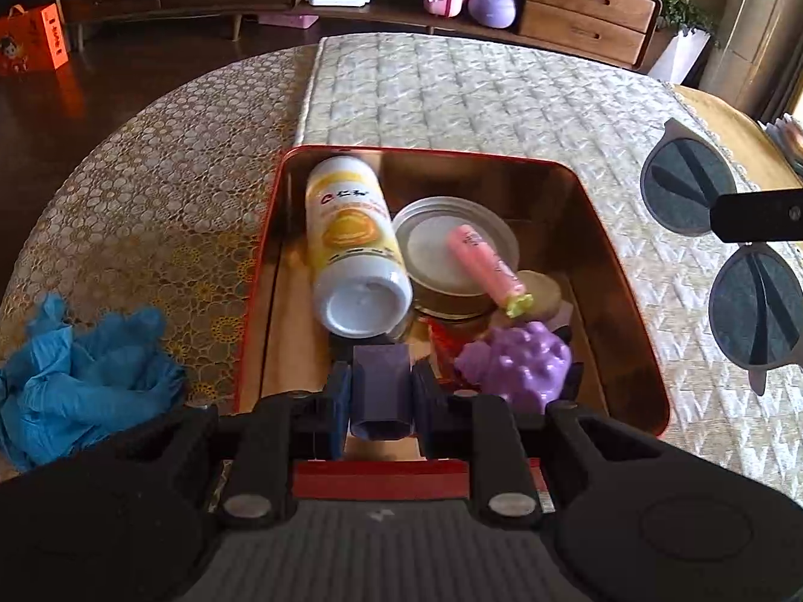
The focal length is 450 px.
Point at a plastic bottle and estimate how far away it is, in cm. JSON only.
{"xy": [360, 280], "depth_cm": 18.8}
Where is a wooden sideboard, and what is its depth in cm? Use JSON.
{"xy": [595, 13], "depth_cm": 132.7}
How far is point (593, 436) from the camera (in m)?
0.078
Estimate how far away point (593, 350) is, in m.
0.238
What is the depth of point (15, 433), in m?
0.158
